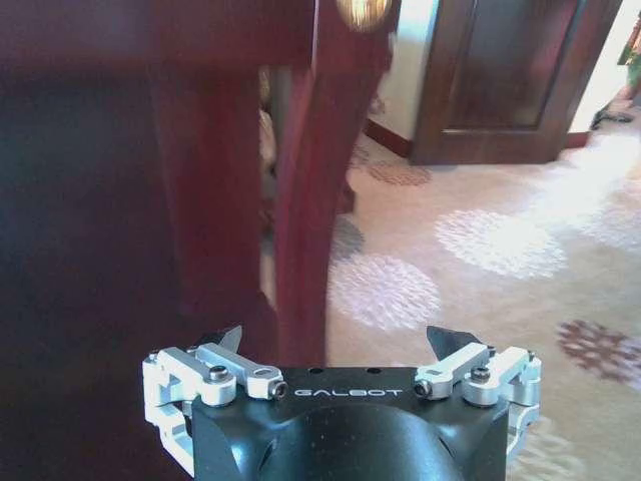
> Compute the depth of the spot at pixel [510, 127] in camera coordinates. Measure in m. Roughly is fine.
1.95 meters
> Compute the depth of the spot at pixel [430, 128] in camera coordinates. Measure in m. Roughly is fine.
1.84 meters
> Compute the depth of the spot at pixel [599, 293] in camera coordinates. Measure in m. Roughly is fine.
1.15 meters
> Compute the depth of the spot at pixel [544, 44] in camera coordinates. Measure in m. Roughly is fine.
1.76 meters
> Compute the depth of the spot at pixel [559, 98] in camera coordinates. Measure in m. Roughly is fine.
1.94 meters
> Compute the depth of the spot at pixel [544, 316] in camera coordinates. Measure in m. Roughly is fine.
1.05 meters
